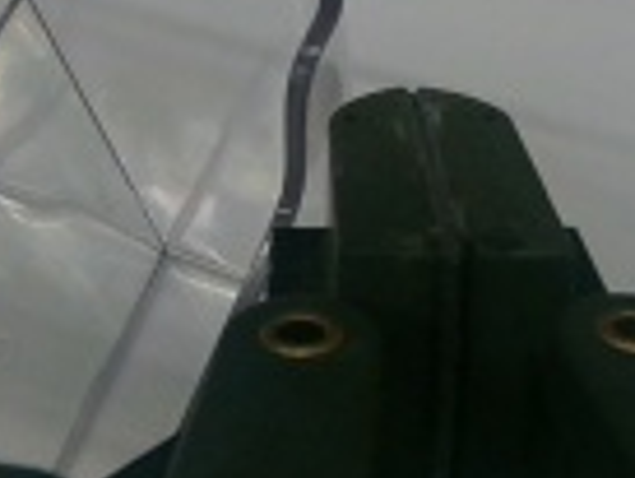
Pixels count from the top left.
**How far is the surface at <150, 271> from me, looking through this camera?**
19.0 cm

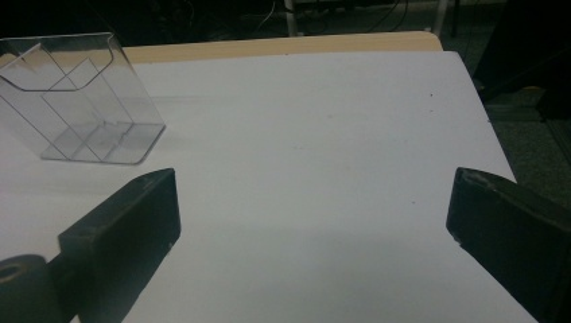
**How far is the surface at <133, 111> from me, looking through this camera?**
27.9 cm

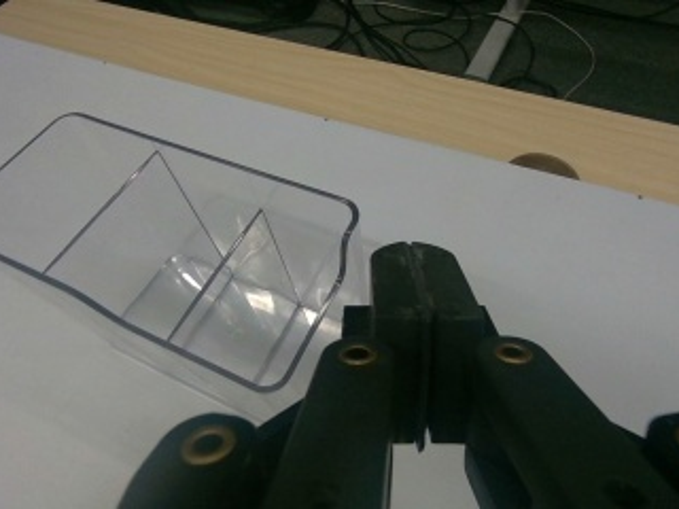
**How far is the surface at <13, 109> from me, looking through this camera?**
36.0 cm

